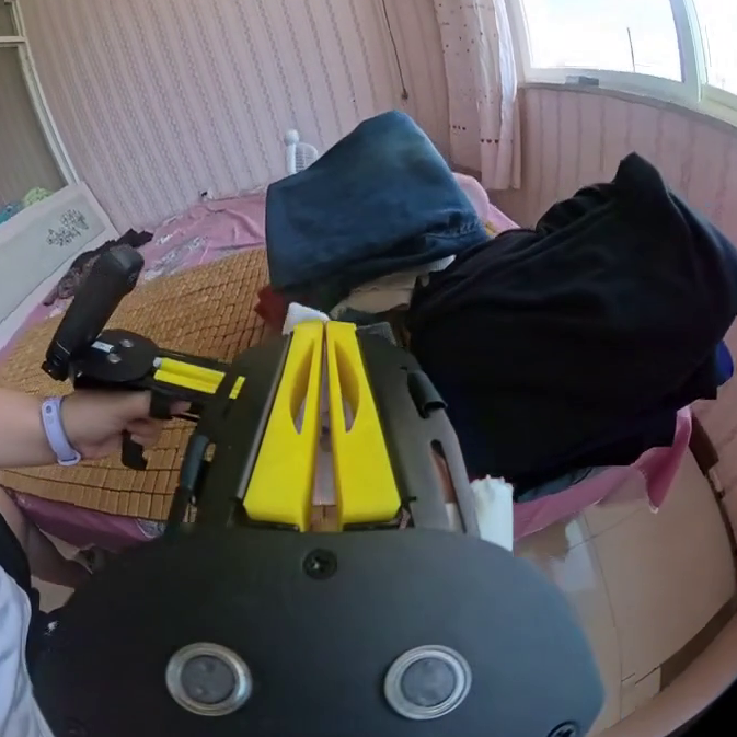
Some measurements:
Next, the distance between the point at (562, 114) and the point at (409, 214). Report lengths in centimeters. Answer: 130.5 centimeters
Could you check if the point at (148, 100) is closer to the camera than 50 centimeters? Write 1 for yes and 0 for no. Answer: 0
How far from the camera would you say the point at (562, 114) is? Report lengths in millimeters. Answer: 898 millimeters
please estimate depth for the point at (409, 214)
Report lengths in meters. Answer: 0.351 meters
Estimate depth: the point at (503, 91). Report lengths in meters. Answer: 1.004 meters
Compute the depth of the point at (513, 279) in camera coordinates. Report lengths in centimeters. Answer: 27.3 centimeters
